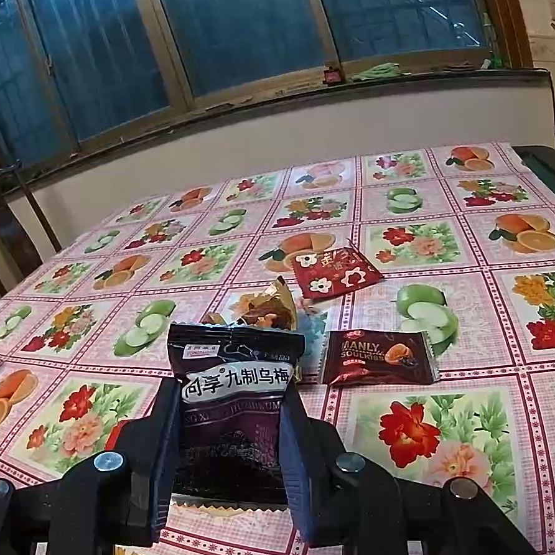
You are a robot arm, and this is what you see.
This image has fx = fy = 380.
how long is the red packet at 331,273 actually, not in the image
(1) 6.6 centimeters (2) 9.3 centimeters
1

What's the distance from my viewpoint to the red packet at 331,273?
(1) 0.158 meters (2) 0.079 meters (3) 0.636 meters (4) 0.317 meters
4

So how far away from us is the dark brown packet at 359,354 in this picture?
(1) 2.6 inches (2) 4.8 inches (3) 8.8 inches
3

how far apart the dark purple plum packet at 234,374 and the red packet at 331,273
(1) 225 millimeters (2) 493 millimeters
1

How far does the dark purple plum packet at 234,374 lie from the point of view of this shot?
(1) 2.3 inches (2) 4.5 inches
2

